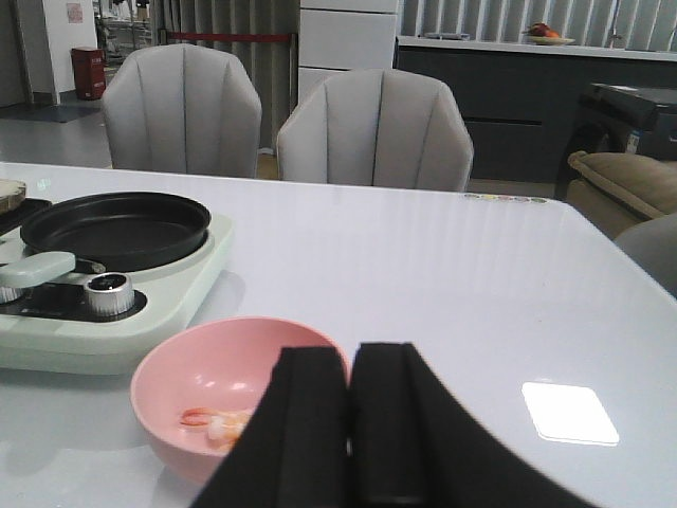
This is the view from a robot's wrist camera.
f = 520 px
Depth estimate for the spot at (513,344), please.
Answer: Approximately 482 mm
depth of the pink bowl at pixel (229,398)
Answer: Approximately 368 mm
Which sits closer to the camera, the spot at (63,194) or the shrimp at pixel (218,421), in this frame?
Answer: The shrimp at pixel (218,421)
